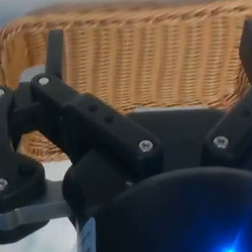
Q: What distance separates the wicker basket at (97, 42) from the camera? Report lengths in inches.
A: Roughly 20.6 in
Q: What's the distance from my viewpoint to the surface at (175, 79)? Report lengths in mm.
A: Roughly 578 mm
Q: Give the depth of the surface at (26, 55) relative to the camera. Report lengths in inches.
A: Roughly 20.4 in
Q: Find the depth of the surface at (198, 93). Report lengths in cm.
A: Roughly 60.0 cm
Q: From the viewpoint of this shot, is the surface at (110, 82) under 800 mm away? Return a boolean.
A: True
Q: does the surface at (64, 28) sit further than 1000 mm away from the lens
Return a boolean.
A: False
